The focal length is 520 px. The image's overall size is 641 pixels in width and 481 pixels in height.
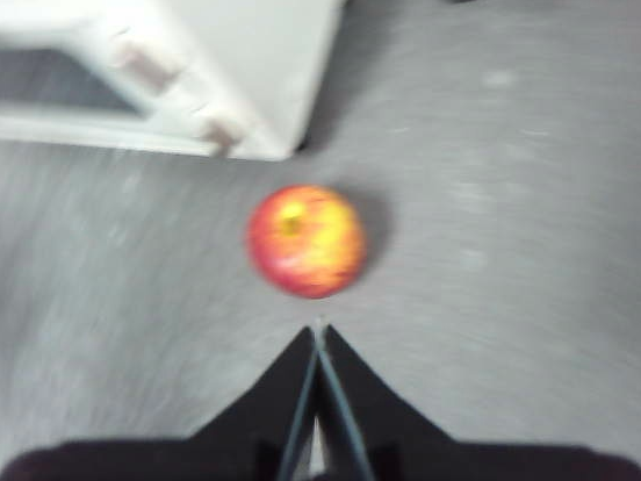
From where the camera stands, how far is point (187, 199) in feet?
1.481

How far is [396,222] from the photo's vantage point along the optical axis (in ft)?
1.225

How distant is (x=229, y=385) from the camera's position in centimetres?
37.6

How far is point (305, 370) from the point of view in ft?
0.337

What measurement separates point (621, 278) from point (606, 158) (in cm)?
7.9

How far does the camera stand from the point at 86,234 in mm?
478

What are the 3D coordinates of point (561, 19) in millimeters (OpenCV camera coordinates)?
(176, -162, 383)

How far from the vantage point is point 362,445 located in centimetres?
7.7

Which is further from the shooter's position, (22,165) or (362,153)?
(22,165)

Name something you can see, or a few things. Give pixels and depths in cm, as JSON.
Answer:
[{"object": "apple", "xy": [305, 241], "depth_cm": 32.6}]

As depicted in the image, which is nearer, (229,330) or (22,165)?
(229,330)

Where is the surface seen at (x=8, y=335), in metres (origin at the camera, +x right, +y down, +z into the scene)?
(-0.277, 0.084, 0.468)

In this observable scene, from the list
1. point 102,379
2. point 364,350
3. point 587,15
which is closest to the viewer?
point 364,350

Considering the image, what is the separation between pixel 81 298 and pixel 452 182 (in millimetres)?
323

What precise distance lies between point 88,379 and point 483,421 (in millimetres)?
302

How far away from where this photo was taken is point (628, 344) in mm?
296

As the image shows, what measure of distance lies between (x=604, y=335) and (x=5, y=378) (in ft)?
1.517

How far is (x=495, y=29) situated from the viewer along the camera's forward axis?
400 mm
